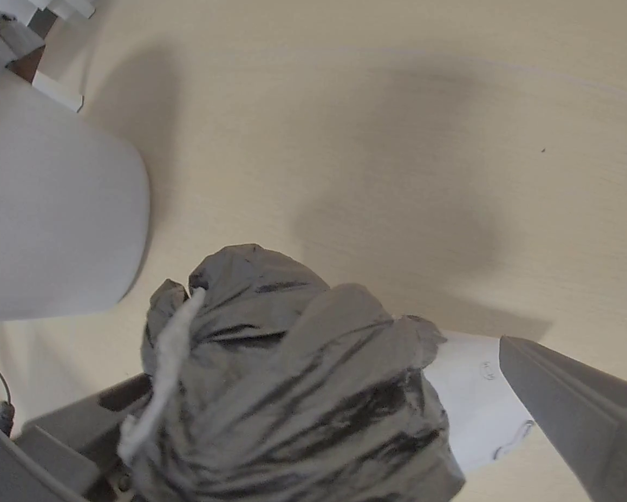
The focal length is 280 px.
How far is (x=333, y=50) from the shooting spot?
0.183m

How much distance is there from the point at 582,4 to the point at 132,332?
48.8cm

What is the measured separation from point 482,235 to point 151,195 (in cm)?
27.2

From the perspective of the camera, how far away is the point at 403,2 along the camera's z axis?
16.4 centimetres

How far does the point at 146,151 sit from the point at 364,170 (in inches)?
9.00

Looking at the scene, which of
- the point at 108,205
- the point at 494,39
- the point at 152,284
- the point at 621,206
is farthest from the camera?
the point at 152,284

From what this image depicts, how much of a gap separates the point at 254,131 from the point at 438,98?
0.451 feet

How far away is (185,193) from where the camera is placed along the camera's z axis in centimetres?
22.7

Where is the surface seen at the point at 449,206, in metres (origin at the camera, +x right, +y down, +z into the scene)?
(0.079, -0.025, 0.149)

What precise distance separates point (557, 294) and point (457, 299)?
60 mm

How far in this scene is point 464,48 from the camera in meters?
0.145

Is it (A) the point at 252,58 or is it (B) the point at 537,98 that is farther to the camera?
(A) the point at 252,58

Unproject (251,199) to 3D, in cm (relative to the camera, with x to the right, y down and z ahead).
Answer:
(-4.5, -3.6, 19.9)

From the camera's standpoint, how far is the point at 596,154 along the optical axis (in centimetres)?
11.2

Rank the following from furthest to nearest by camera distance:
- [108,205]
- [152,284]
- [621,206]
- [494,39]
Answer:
[152,284], [108,205], [494,39], [621,206]

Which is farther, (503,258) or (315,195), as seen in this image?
(315,195)

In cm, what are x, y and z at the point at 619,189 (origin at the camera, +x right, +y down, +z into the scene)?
(18.5, -3.0, 10.6)

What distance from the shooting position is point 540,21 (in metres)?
0.122

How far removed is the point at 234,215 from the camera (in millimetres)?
204

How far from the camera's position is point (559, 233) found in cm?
12.3

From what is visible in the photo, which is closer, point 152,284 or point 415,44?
point 415,44

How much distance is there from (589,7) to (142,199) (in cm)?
42.8

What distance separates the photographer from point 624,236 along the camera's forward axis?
10.6cm
